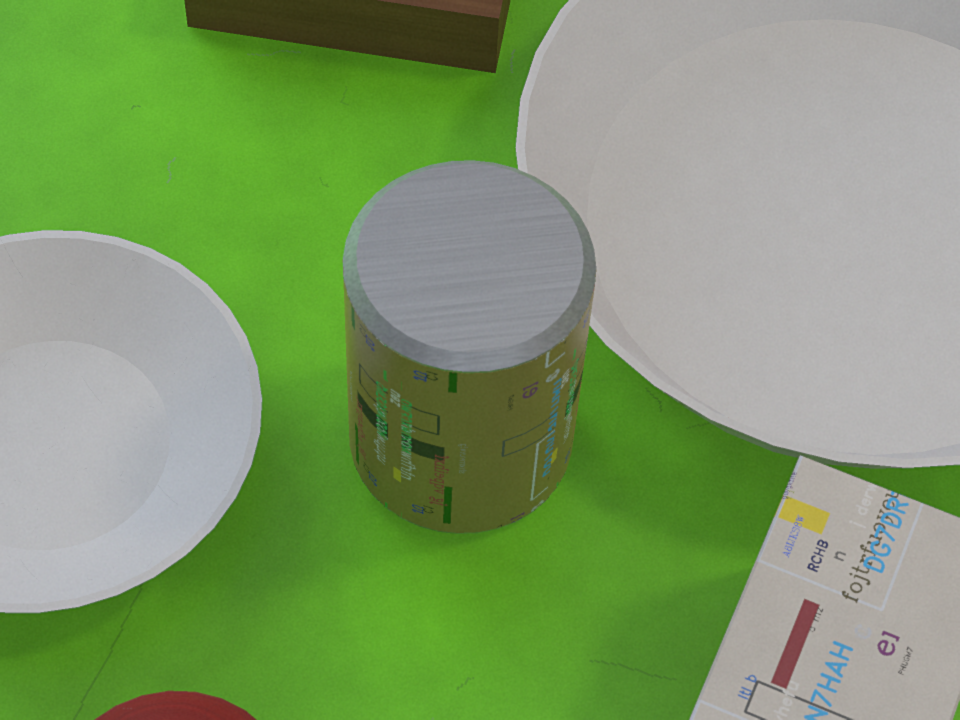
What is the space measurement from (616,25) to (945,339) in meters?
0.162

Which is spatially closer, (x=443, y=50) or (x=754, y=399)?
(x=754, y=399)

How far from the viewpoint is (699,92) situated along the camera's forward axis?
813 millimetres

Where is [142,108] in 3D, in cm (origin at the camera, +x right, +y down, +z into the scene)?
(-12.2, -9.1, 80.6)

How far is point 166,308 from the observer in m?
0.743

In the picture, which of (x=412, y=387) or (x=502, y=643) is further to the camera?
(x=502, y=643)

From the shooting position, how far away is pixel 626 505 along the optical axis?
0.728 meters

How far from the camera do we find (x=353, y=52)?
823mm

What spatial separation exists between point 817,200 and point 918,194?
0.120 ft

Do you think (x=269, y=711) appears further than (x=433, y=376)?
Yes

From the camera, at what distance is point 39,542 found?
2.330ft

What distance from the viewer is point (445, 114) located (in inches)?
31.85

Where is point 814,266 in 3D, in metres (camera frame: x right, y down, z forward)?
(0.117, -0.033, 0.775)

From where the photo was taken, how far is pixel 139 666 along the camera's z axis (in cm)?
69.4

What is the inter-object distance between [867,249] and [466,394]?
0.203 metres

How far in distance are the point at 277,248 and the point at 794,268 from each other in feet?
0.592

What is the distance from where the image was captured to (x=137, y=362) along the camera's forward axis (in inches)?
29.33

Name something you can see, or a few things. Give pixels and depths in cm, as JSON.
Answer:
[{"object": "can", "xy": [465, 343], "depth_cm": 62.9}]
